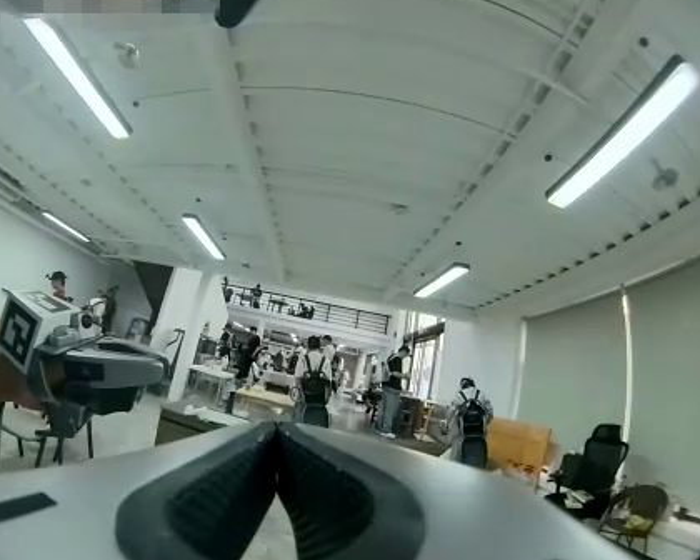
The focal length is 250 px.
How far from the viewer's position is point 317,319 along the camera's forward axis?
667.3 cm

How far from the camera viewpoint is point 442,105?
1466 mm

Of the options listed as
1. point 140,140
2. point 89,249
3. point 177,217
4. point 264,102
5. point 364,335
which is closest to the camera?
point 264,102

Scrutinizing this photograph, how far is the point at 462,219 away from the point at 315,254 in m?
2.15

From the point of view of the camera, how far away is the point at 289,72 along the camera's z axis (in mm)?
1303

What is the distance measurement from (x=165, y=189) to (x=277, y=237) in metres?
1.59

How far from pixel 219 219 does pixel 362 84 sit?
2566 mm

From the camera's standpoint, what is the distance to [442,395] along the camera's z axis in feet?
17.95

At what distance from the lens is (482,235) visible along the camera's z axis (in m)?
2.77

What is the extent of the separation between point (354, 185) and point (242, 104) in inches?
46.76

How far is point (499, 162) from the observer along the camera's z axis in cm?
179.3

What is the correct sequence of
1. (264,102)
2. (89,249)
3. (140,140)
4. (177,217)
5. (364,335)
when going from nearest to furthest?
(264,102) < (140,140) < (177,217) < (89,249) < (364,335)

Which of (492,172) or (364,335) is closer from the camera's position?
(492,172)

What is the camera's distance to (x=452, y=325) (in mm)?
5871

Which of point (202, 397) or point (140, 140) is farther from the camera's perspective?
point (202, 397)

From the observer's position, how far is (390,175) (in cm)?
214.7

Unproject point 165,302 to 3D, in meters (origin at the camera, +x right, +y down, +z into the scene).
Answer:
(-3.848, 0.429, 4.321)

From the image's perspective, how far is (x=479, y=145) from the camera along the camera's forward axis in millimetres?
1705

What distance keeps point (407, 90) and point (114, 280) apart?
6.98 metres

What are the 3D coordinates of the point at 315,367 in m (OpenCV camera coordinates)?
(-0.369, 1.015, 2.782)

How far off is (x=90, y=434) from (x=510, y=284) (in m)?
5.43

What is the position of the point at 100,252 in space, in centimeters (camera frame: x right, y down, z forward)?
(-549.3, -77.9, 386.3)

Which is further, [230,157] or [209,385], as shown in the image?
[209,385]
